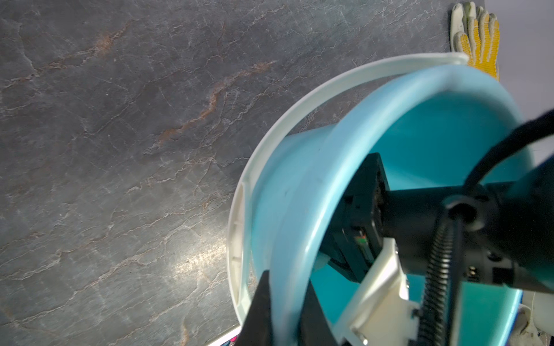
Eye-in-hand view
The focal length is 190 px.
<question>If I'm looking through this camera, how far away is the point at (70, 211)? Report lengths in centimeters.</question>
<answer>It's roughly 19.7 centimeters from the lens.</answer>
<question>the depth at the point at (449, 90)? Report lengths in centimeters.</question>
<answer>It's 8.2 centimeters away.</answer>
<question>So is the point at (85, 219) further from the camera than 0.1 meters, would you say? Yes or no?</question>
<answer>yes</answer>
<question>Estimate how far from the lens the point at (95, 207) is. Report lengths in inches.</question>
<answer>That's 8.0 inches.</answer>
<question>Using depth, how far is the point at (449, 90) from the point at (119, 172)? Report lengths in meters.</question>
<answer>~0.276 meters</answer>
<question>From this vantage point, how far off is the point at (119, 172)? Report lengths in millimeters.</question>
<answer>Depth: 209 millimeters.</answer>
